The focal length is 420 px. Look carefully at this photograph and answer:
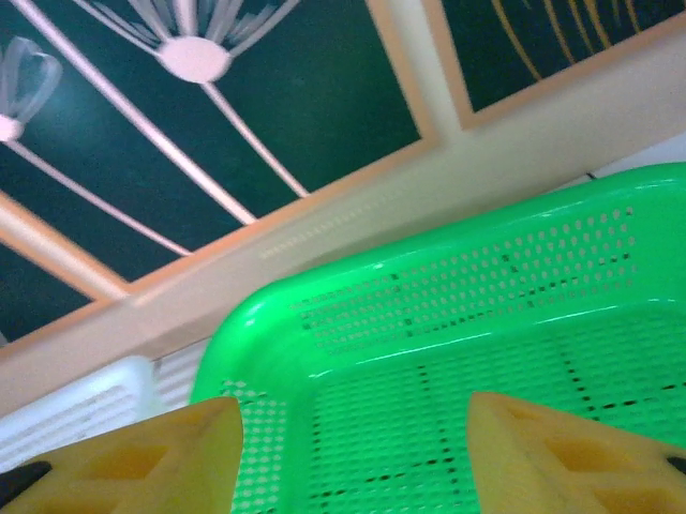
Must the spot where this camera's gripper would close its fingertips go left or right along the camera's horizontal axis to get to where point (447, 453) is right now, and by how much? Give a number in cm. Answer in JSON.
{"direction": "right", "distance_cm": 7.0}

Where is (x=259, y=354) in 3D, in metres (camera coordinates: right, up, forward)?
(-0.065, -0.074, 0.335)

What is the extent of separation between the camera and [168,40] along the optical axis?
26.6cm

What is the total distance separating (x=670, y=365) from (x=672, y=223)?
0.292 ft

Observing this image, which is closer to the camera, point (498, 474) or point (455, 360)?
point (498, 474)

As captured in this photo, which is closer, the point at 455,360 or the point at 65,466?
the point at 65,466

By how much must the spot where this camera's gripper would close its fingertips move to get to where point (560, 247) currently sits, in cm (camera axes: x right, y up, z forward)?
(14.1, 4.3, 18.4)

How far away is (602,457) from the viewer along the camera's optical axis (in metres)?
0.068

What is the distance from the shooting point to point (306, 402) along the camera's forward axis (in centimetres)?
35.4

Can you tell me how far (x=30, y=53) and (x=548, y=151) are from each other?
0.386 meters

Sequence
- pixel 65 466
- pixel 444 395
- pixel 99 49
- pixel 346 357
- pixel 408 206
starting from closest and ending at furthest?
pixel 65 466, pixel 99 49, pixel 444 395, pixel 346 357, pixel 408 206

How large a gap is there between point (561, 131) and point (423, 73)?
13.4cm

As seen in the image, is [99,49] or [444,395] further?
[444,395]

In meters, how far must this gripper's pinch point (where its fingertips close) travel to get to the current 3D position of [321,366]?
0.277

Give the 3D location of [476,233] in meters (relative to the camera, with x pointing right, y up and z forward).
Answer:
(0.088, 0.018, 0.277)

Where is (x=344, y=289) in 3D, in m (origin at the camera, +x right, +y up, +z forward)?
(0.001, -0.021, 0.317)

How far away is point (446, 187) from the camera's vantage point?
37.4 centimetres

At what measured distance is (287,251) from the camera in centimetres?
40.0

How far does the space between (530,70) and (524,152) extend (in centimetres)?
7.1

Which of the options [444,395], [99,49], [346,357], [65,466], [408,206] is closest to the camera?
[65,466]

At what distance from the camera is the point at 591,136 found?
356 mm

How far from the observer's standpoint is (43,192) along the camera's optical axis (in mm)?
330

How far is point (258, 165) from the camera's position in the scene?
1.109 feet

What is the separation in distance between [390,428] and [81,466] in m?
0.282

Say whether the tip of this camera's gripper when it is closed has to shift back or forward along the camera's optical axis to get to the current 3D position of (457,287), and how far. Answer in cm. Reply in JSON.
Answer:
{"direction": "forward", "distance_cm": 21.4}

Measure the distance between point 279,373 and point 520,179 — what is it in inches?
10.63

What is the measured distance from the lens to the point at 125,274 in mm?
401
